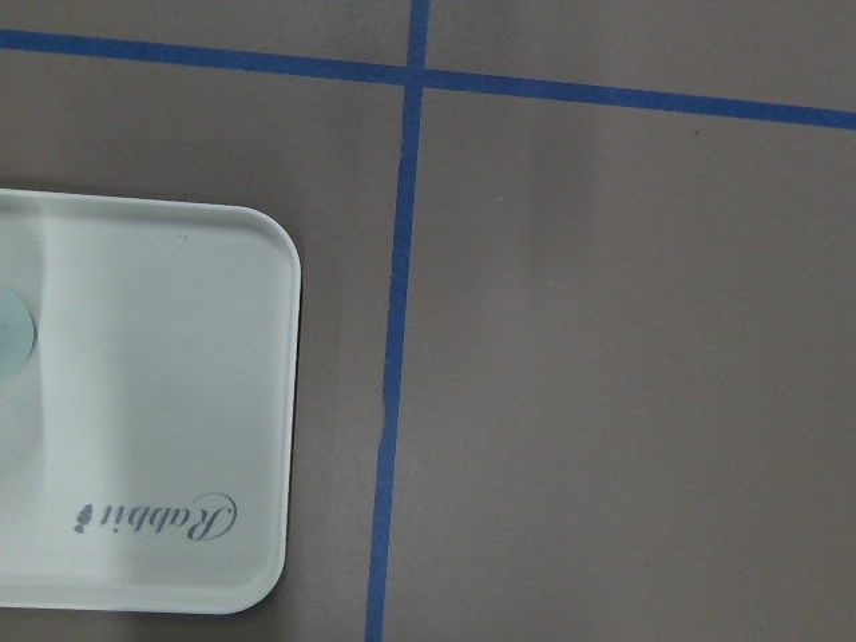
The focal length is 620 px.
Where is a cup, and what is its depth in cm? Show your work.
Location: (12, 335)
Edge pixels: (18, 293), (18, 372)
Span in pixels = 372 - 293 = 79 px
Real span ≈ 4.3 cm
Distance = focal length · real span / span in pixels = 620 · 4.3 / 79 = 33.7 cm
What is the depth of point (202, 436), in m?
0.345
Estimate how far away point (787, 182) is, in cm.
35.9
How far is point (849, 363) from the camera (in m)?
0.370
